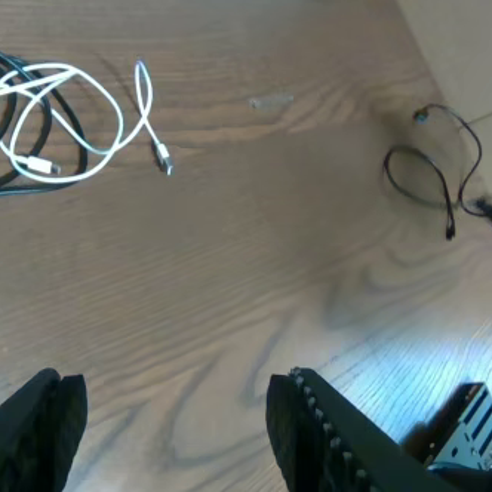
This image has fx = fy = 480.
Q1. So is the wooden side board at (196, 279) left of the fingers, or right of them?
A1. Right

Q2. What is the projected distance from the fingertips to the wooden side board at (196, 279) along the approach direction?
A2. 0.293 m

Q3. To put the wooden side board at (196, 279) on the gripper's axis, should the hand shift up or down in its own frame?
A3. Down

